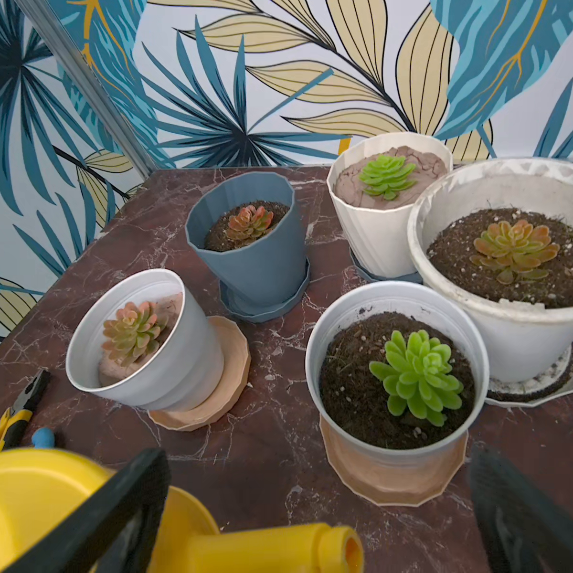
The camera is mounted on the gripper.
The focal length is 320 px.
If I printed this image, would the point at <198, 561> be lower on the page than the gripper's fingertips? Yes
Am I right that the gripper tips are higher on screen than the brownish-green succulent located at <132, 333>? No
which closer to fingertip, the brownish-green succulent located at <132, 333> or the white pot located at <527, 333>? white pot
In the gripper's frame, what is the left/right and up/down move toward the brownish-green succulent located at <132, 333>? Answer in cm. left by 18; down by 10
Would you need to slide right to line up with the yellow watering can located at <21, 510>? No
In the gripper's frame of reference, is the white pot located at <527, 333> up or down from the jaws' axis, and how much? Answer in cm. down by 4
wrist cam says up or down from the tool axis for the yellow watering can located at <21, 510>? down
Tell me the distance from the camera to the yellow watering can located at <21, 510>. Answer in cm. 11
